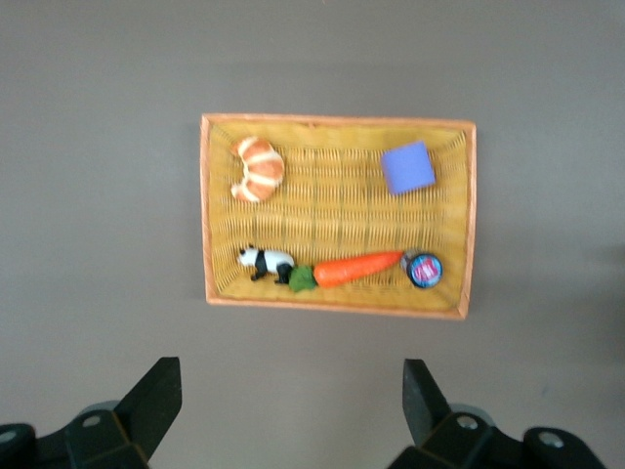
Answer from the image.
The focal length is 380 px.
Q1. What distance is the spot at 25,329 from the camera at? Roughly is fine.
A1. 26 inches

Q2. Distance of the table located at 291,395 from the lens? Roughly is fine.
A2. 25 inches

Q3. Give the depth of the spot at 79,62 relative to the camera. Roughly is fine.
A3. 24 inches

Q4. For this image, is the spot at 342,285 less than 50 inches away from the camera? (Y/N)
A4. Y

